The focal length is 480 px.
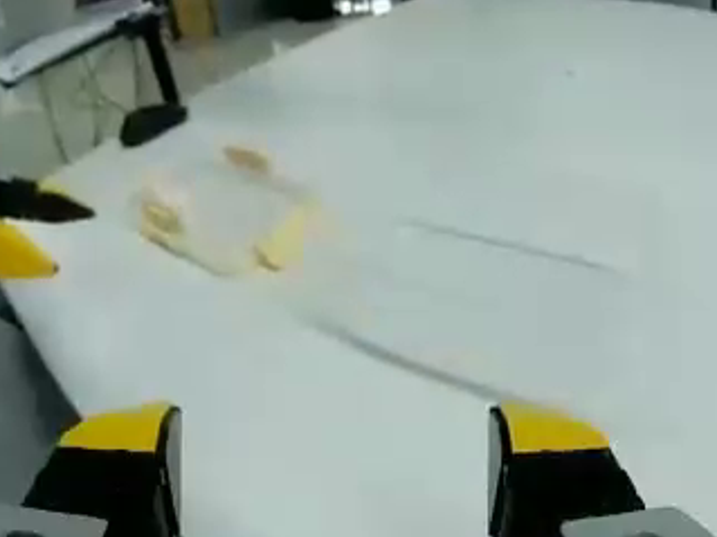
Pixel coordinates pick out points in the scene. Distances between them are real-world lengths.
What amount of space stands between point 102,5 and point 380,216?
701 mm

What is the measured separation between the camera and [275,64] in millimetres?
744

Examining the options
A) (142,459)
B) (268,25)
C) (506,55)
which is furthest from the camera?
(268,25)

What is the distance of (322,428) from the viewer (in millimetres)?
229

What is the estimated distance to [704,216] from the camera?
0.289m

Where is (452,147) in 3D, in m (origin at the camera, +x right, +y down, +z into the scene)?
(0.088, -0.110, 0.422)

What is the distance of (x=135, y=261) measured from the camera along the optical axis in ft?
1.164

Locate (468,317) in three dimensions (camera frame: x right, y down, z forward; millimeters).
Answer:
(63, 30, 269)

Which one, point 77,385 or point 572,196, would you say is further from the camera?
point 572,196

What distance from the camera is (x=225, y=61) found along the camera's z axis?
12.085 ft

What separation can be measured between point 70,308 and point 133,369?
10.0 cm

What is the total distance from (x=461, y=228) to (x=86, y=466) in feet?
0.958

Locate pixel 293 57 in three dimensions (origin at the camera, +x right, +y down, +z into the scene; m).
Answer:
(-0.113, -0.368, 0.768)

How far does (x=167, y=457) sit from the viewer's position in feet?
0.282

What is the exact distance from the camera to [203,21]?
430.5 centimetres

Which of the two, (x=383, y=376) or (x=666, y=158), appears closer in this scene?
(x=383, y=376)

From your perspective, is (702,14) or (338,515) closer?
(338,515)

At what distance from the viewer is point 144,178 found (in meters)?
0.471

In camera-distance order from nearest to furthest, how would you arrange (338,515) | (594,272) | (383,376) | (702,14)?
(338,515)
(383,376)
(594,272)
(702,14)

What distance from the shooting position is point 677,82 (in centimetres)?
47.2

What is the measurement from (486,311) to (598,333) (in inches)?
2.67

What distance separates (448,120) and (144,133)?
0.377 metres

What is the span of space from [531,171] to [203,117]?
1.417 feet
